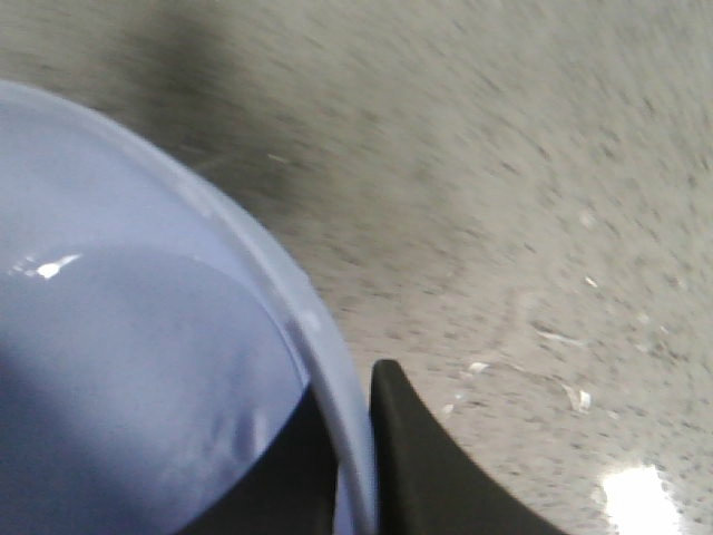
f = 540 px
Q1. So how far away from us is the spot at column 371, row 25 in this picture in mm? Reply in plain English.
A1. Its depth is about 204 millimeters.

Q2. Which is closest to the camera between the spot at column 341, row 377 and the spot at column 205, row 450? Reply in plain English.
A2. The nearer one is the spot at column 341, row 377.

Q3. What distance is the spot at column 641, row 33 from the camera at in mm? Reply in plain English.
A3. Somewhere near 196 millimeters.

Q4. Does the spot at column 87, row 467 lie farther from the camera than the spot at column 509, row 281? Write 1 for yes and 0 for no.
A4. 0

